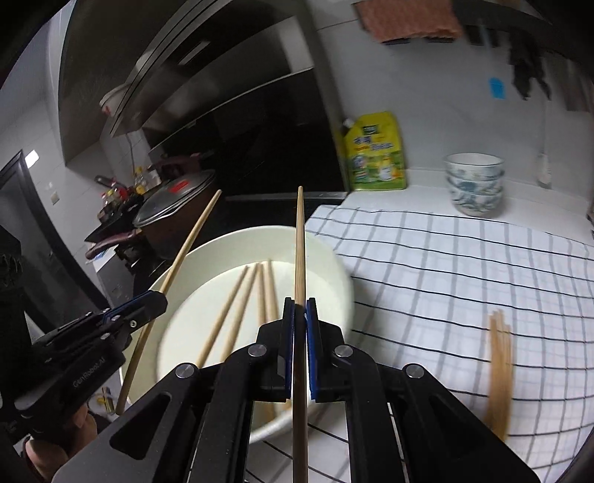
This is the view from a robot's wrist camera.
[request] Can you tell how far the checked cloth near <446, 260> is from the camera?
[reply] 27.3 centimeters
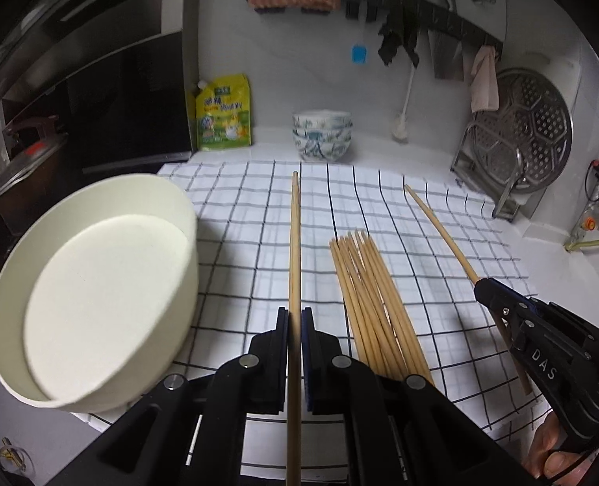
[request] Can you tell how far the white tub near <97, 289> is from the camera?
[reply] 18.5 centimeters
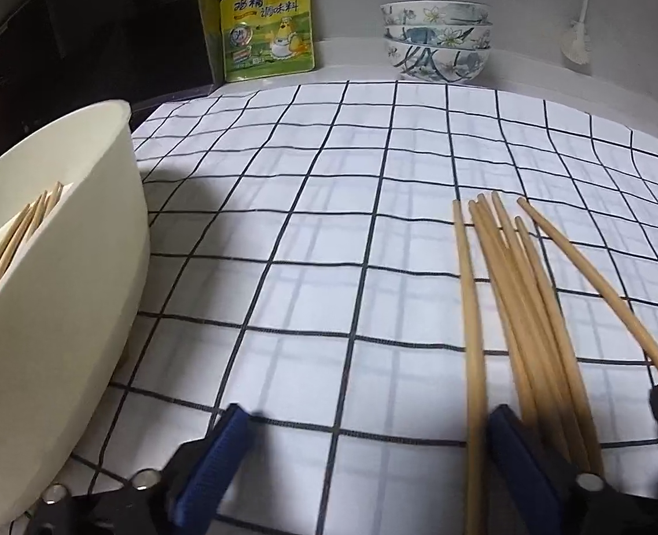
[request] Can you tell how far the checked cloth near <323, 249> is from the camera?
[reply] 17.5 centimeters
